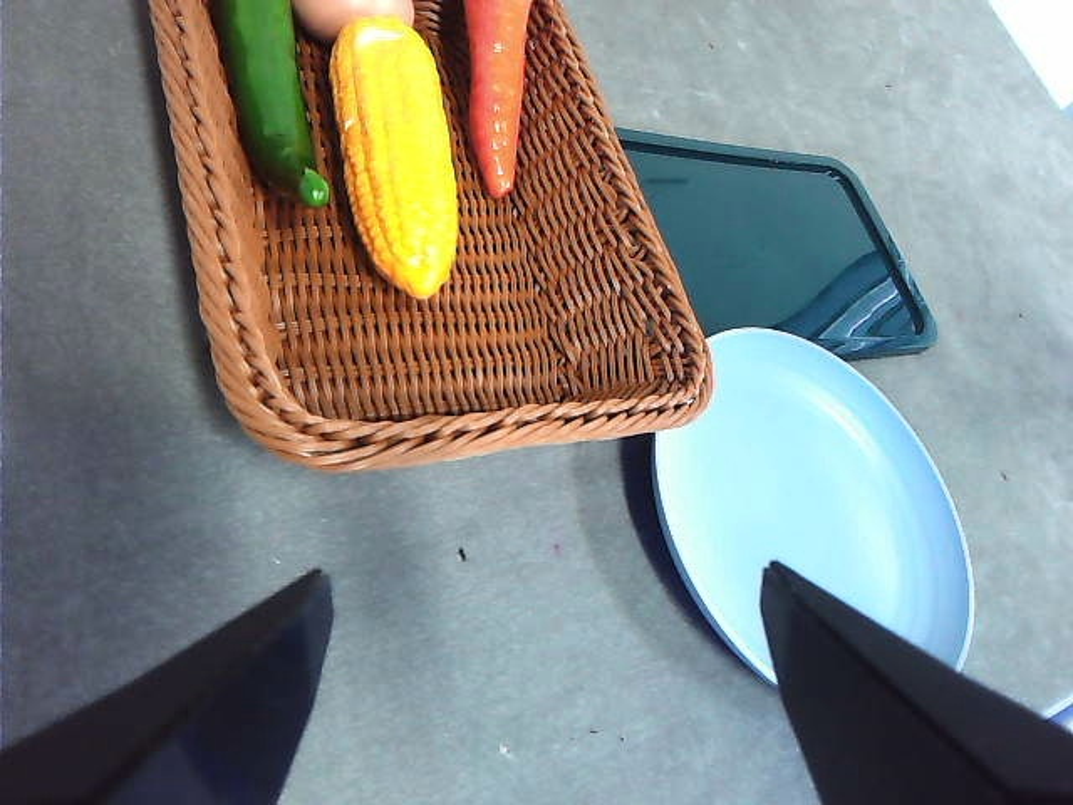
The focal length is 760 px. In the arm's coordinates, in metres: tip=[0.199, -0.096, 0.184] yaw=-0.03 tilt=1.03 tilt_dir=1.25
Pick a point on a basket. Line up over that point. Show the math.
Basket: pixel (421, 321)
Spot straight below the gripper: (331, 763)
Error right in the image ≈ 0.005 m
Error up in the image ≈ 0.172 m
Image right, in the arm's axes = (cos(yaw), sin(yaw)) = (cos(-0.03), sin(-0.03)) = (1.000, -0.030)
Image up, in the arm's axes = (-sin(yaw), cos(yaw)) = (0.030, 1.000)
Move = error right × image right + error up × image up = 0.005 × (1.000, -0.030) + 0.172 × (0.030, 1.000) = (0.010, 0.172) m
Goal = tip + move = (0.199, -0.096) + (0.010, 0.172) = (0.209, 0.076) m
Distance to move = √(0.010² + 0.172²) = 0.172 m
Already lined up (within 0.02 m)? 0.172 ≥ 0.02, so no
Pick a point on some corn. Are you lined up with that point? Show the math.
Corn: pixel (398, 150)
Spot straight below the gripper: (331, 763)
Error right in the image ≈ -0.023 m (as if seen from straight overhead; perspective puts the point's pixel right of the landing spot)
Error up in the image ≈ 0.212 m
Image right, in the arm's axes = (cos(yaw), sin(yaw)) = (cos(-0.03), sin(-0.03)) = (1.000, -0.030)
Image up, in the arm's axes = (-sin(yaw), cos(yaw)) = (0.030, 1.000)
Move = error right × image right + error up × image up = -0.023 × (1.000, -0.030) + 0.212 × (0.030, 1.000) = (-0.017, 0.213) m
Goal = tip + move = (0.199, -0.096) + (-0.017, 0.213) = (0.182, 0.117) m
Distance to move = √((-0.017)² + 0.213²) = 0.214 m
Lined up (within 0.02 m)? 0.214 ≥ 0.02, so no
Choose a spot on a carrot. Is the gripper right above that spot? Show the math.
Carrot: pixel (498, 93)
Spot straight below the gripper: (331, 763)
Error right in the image ≈ 0.020 m
Error up in the image ≈ 0.291 m
Image right, in the arm's axes = (cos(yaw), sin(yaw)) = (cos(-0.03), sin(-0.03)) = (1.000, -0.030)
Image up, in the arm's axes = (-sin(yaw), cos(yaw)) = (0.030, 1.000)
Move = error right × image right + error up × image up = 0.020 × (1.000, -0.030) + 0.291 × (0.030, 1.000) = (0.029, 0.290) m
Goal = tip + move = (0.199, -0.096) + (0.029, 0.290) = (0.228, 0.194) m
Distance to move = √(0.029² + 0.290²) = 0.291 m
Lined up (within 0.02 m)? 0.291 ≥ 0.02, so no
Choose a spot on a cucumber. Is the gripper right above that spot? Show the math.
Cucumber: pixel (270, 86)
Spot straight below the gripper: (331, 763)
Error right in the image ≈ -0.076 m
Error up in the image ≈ 0.240 m
Image right, in the arm's axes = (cos(yaw), sin(yaw)) = (cos(-0.03), sin(-0.03)) = (1.000, -0.030)
Image up, in the arm's axes = (-sin(yaw), cos(yaw)) = (0.030, 1.000)
Move = error right × image right + error up × image up = -0.076 × (1.000, -0.030) + 0.240 × (0.030, 1.000) = (-0.069, 0.242) m
Goal = tip + move = (0.199, -0.096) + (-0.069, 0.242) = (0.130, 0.146) m
Distance to move = √((-0.069)² + 0.242²) = 0.252 m
Lined up (within 0.02 m)? 0.252 ≥ 0.02, so no
